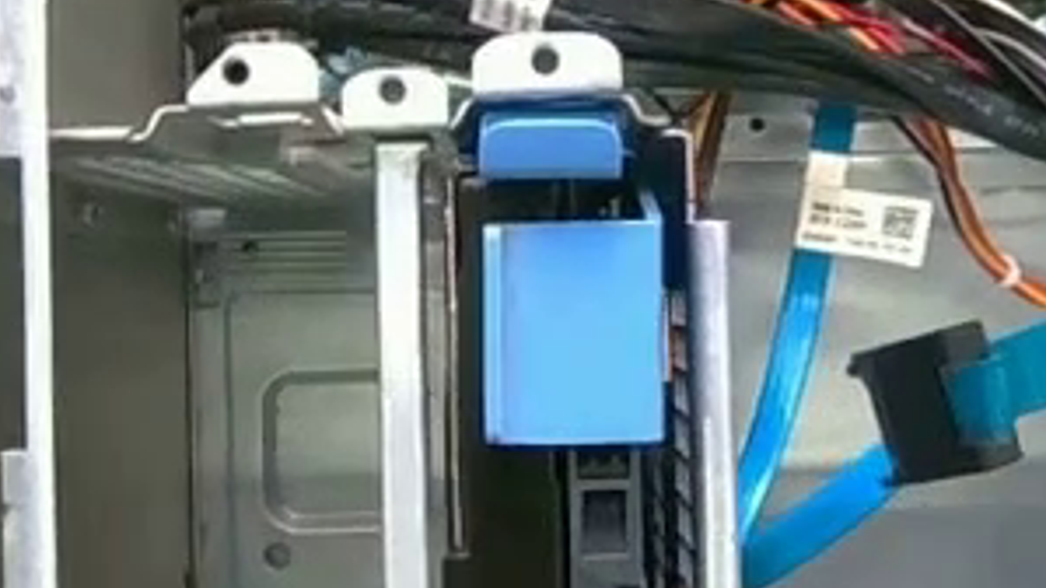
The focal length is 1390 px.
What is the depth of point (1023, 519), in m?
0.320
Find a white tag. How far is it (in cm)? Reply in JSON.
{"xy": [844, 225], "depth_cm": 26.3}
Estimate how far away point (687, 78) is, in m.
0.241
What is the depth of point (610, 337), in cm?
16.3
